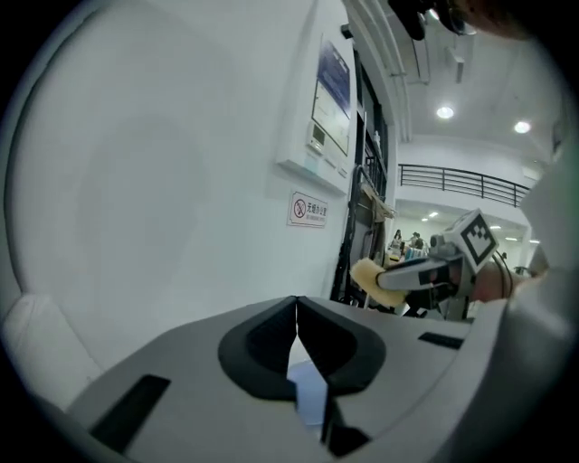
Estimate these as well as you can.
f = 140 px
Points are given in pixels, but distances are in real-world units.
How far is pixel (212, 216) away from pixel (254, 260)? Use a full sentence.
The actual distance between pixel (212, 216) and pixel (254, 260) is close to 0.166m.
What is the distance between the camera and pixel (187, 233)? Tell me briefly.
The scene depth at pixel (187, 233) is 0.227m.
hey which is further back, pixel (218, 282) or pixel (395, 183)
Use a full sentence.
Of pixel (218, 282) and pixel (395, 183), the more distant from the viewpoint is pixel (395, 183).
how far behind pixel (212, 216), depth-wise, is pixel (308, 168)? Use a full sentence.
Subtracting the depth of pixel (212, 216) from that of pixel (308, 168) gives 0.132m.
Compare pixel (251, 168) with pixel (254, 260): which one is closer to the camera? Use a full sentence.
Of pixel (251, 168) and pixel (254, 260), the lower depth value goes to pixel (251, 168).
